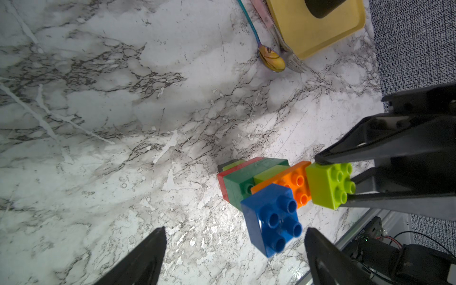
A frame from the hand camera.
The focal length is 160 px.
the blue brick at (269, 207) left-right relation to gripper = right
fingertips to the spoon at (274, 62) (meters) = right: 0.068, up: 0.083, forward: 0.224
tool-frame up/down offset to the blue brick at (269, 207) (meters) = up: 0.017
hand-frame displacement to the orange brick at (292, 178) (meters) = right: 0.047, up: 0.008, forward: 0.040
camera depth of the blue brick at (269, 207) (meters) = 0.092
